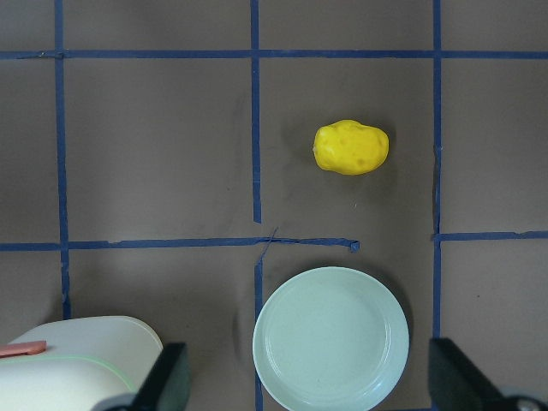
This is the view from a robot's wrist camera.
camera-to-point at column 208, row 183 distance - 50.7 cm
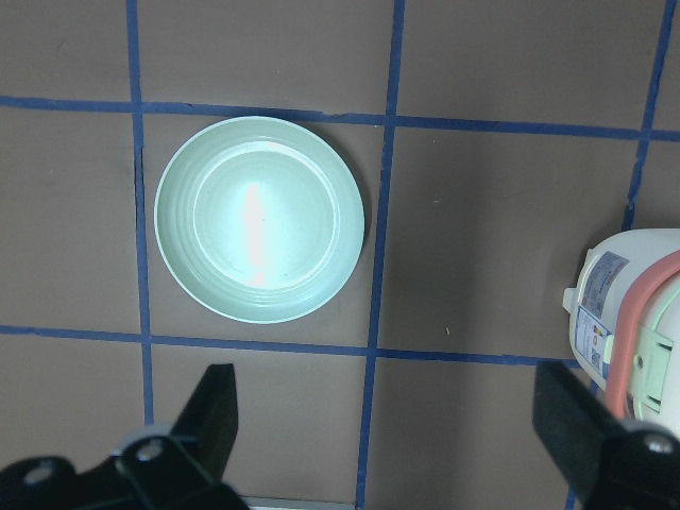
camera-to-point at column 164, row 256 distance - 47.7 cm
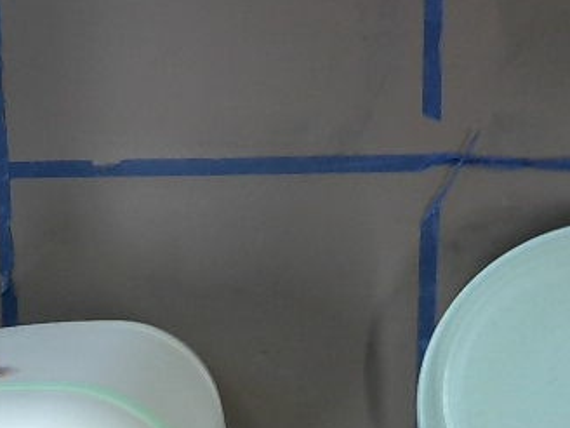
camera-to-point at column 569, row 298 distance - 43.6 cm
